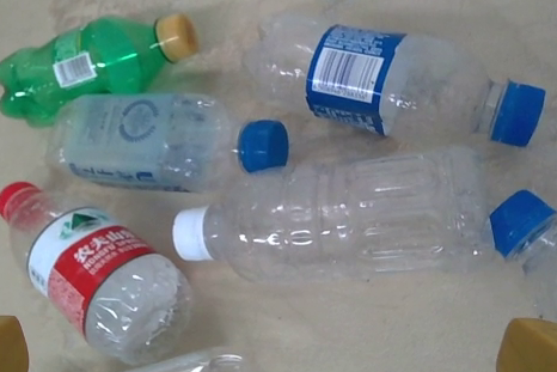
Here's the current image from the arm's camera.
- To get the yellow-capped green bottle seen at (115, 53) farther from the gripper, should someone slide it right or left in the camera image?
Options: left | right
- left
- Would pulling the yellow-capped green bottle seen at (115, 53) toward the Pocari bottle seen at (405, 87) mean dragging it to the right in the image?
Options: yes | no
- yes
